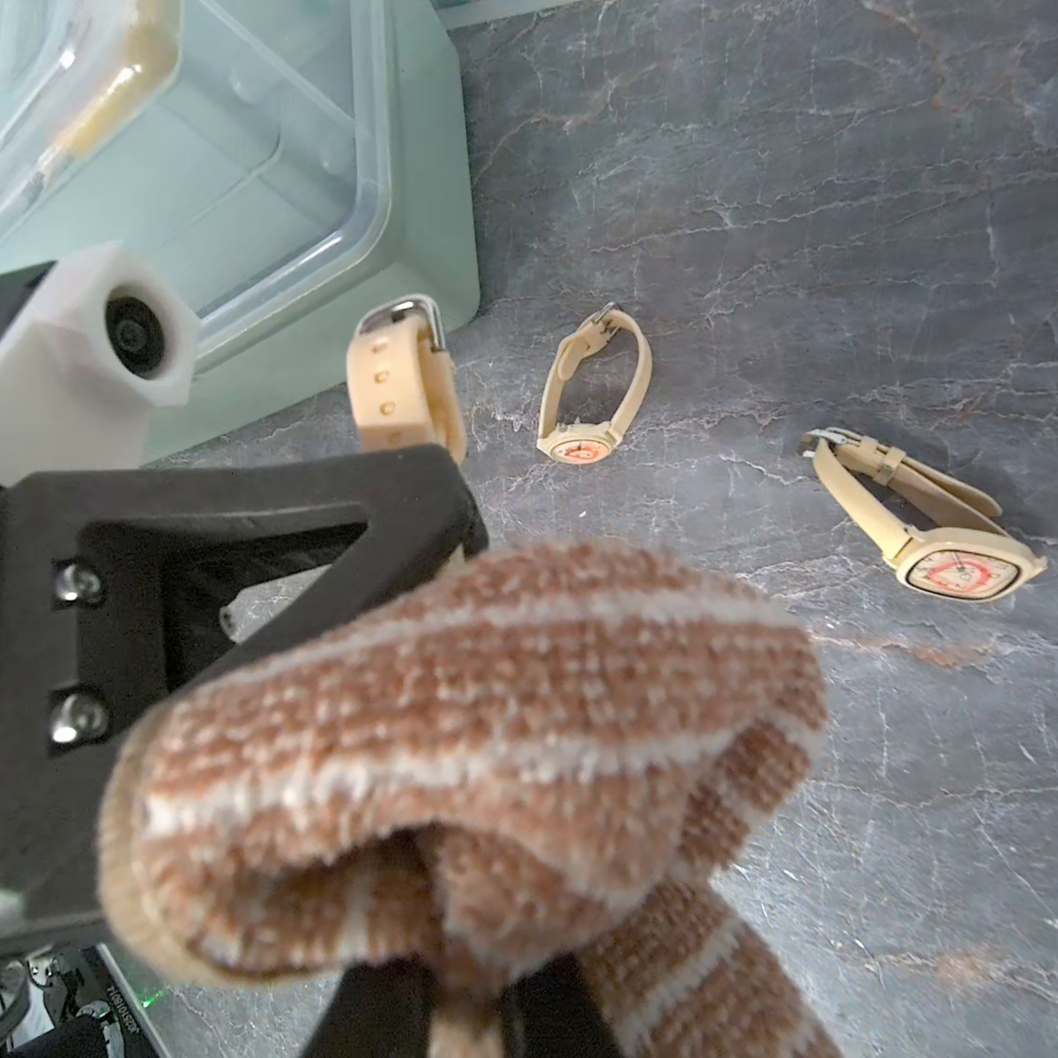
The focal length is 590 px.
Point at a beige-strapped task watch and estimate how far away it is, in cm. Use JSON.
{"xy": [963, 560], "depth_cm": 20.3}
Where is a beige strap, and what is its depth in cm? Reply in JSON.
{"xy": [587, 339], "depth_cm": 30.8}
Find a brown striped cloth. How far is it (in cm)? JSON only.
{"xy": [475, 787], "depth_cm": 5.9}
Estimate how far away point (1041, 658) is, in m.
0.207
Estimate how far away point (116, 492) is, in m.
0.100
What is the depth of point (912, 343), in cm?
24.1
